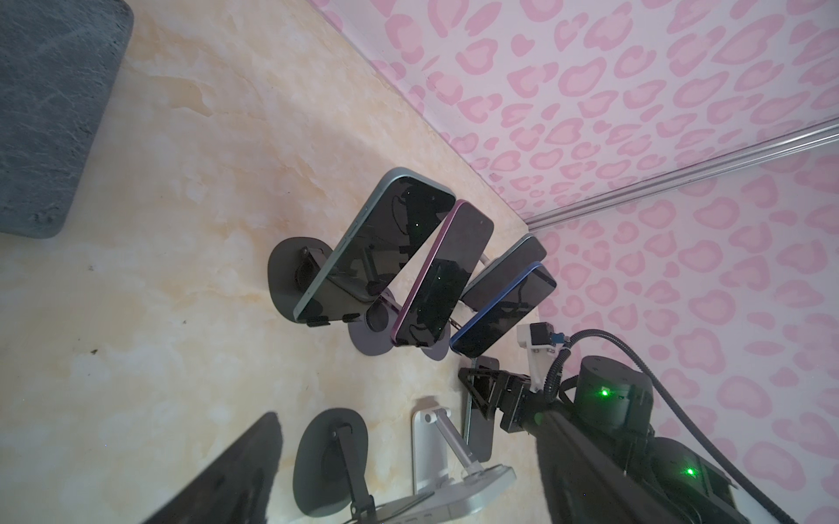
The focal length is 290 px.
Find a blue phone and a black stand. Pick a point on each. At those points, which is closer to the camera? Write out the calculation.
Blue phone: at (531, 286), depth ~ 35.5 cm
Black stand: at (298, 257), depth ~ 29.5 cm
Comparison: 29.5 < 35.5
Closer: black stand
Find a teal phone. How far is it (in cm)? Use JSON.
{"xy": [409, 204], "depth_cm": 19.3}
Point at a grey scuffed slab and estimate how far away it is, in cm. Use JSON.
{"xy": [62, 39], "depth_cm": 17.3}
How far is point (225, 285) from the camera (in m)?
0.24
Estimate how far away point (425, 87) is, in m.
0.53
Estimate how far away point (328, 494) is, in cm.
26.9
